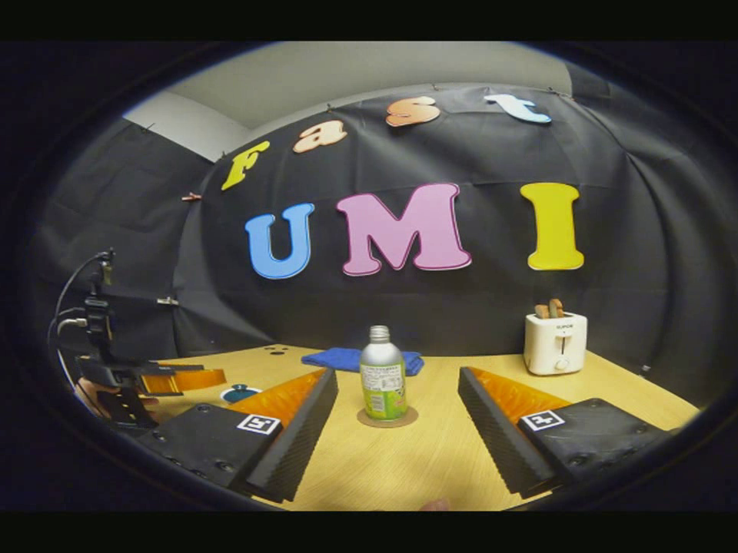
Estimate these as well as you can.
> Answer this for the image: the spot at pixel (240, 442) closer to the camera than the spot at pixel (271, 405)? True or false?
True
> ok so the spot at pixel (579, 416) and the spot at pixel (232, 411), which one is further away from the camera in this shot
The spot at pixel (232, 411)
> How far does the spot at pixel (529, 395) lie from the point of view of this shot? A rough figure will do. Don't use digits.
Ninety millimetres
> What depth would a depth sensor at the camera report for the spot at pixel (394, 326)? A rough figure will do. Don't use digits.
Seven hundred sixty-five millimetres
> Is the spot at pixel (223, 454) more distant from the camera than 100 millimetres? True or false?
False
